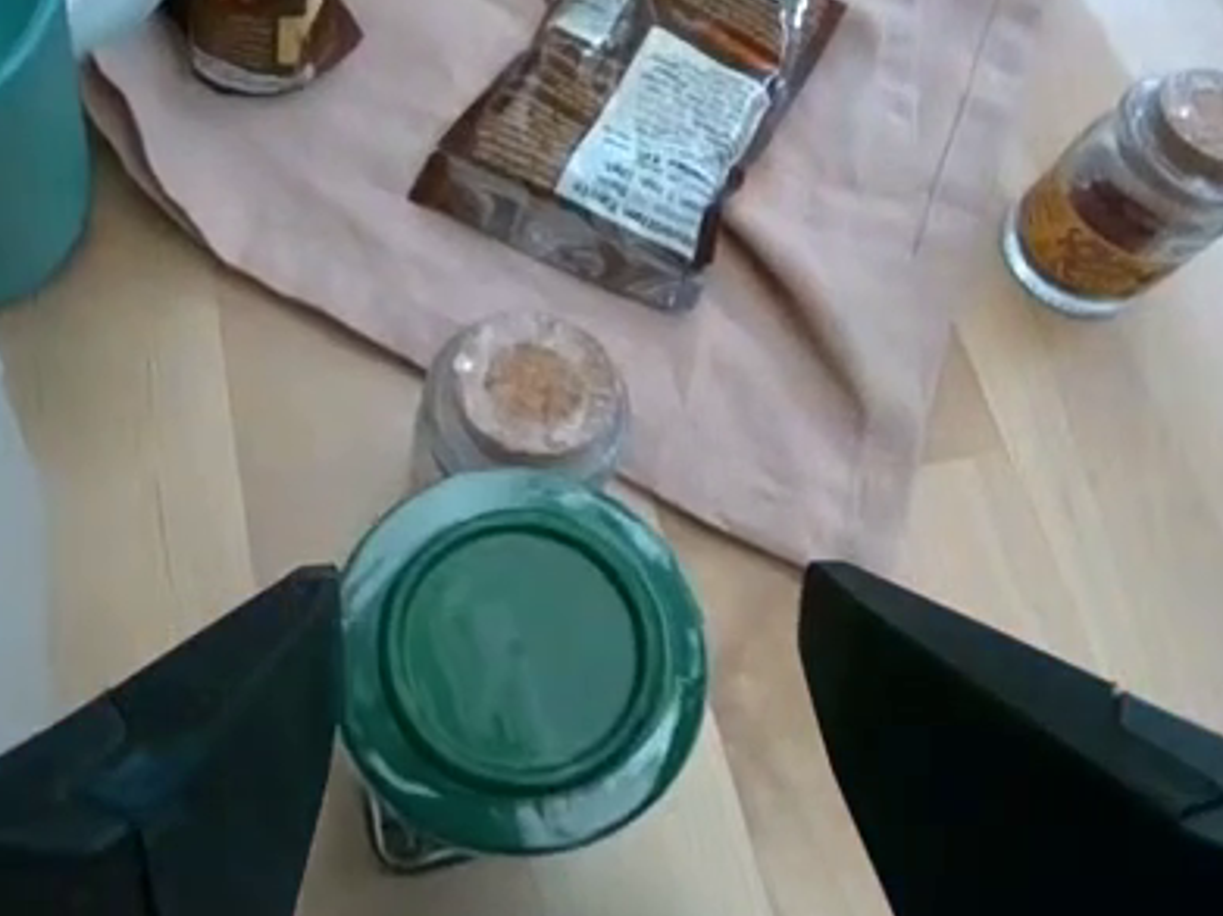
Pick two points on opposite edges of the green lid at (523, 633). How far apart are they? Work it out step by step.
Real size ≈ 4.4 cm
Edges: (523, 470), (523, 851)
Size in the image = 851 - 470 = 381 px
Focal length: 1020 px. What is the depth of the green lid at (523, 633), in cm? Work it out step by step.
Distance from the camera = focal length * real size / size in the image = 1020 * 4.4 / 381 = 11.8 cm
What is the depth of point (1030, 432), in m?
0.26
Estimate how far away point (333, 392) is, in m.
0.25
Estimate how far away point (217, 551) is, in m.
0.23
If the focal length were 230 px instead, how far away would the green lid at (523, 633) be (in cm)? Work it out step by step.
Distance from the camera = focal length * real size / size in the image = 230 * 4.4 / 381 = 2.7 cm
